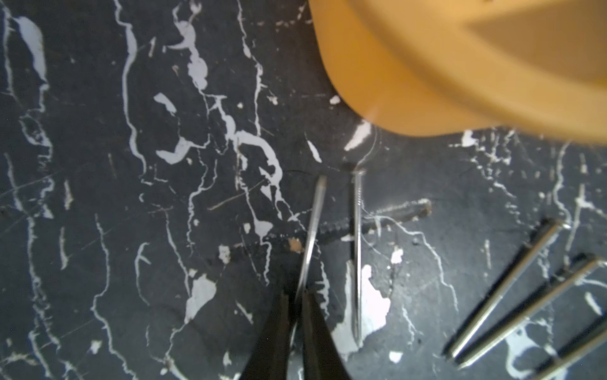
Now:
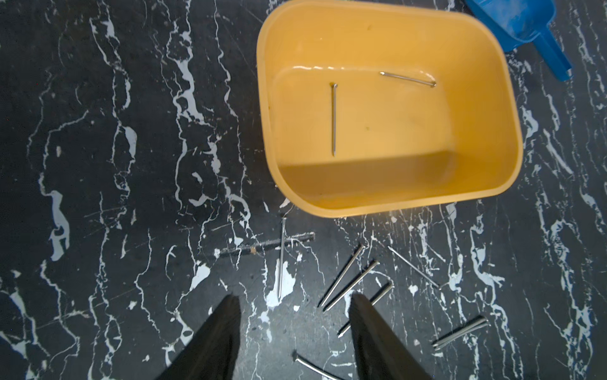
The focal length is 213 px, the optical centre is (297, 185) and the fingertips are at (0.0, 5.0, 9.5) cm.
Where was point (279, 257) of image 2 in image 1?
[351, 257]
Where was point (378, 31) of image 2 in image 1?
out of view
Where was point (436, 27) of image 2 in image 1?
out of view
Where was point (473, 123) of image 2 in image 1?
out of view
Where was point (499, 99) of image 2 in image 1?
out of view
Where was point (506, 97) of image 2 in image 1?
out of view
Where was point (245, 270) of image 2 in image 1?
[283, 283]
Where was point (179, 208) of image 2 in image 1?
[142, 171]
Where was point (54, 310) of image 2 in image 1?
out of view
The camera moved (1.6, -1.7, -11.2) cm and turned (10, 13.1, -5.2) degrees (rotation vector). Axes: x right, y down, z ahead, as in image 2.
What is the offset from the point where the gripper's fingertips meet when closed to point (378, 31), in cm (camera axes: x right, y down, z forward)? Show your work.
Match in image 1: out of view, so can't triangulate
Depth ≈ 20.1 cm
Right of the camera ≈ 7.8 cm
Down from the camera ≈ -13.7 cm
Offset = (right, down, depth) − fingertips = (7.8, -13.7, 20.1) − (0.0, 5.0, 9.5) = (7.8, -18.7, 10.6) cm
If I closed now, would that point be between the fingertips? no
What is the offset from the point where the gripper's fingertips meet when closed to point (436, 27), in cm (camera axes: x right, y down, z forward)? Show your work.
Match in image 1: out of view, so can't triangulate
Depth ≈ 20.4 cm
Right of the camera ≈ 13.5 cm
Down from the camera ≈ -14.3 cm
Offset = (right, down, depth) − fingertips = (13.5, -14.3, 20.4) − (0.0, 5.0, 9.5) = (13.5, -19.3, 10.9) cm
If I closed now, would that point be between the fingertips? no
